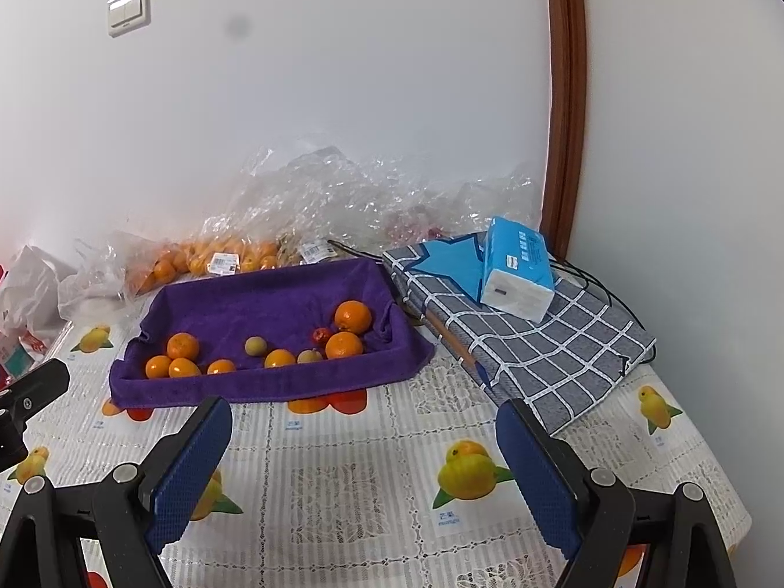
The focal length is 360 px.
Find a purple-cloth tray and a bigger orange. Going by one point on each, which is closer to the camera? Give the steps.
Purple-cloth tray: pixel (275, 304), depth ~ 49.7 cm
Bigger orange: pixel (343, 344), depth ~ 38.1 cm
Depths: 38.1 < 49.7
Closer: bigger orange
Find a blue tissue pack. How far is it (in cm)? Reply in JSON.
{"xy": [517, 267], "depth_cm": 40.6}
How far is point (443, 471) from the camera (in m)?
0.284
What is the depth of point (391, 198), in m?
0.606
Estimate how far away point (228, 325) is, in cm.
46.2
